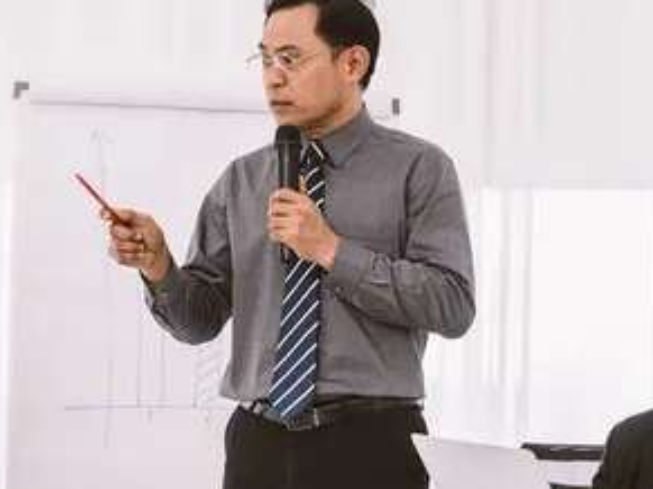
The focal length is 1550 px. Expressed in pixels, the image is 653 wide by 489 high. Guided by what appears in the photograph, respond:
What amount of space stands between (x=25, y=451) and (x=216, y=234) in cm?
99

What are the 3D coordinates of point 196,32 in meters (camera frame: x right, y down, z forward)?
(-0.41, -0.66, 4.88)

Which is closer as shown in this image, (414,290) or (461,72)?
(414,290)

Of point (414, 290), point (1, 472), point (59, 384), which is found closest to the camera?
point (414, 290)

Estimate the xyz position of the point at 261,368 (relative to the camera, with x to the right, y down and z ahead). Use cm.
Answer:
(-11, 21, 261)

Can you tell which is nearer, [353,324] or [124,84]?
[353,324]

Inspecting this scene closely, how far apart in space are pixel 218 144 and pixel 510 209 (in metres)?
1.31

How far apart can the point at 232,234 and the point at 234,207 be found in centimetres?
5

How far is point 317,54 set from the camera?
8.93 ft

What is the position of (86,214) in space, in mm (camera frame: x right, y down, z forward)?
(-572, -72, 3685)

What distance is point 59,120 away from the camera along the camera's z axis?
370 centimetres

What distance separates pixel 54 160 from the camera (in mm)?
3686

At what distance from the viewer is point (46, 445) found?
3562 millimetres

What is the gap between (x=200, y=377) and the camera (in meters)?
3.66

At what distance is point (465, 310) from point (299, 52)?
54 cm

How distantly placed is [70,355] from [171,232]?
0.39 meters

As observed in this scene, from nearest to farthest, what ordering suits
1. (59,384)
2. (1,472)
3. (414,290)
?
(414,290), (59,384), (1,472)

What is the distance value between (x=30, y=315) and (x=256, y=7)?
1.61 meters

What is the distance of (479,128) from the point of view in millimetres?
4779

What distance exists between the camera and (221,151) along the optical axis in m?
3.75

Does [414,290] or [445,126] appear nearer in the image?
[414,290]

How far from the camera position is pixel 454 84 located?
15.8 feet

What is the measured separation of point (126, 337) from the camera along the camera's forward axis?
3655mm
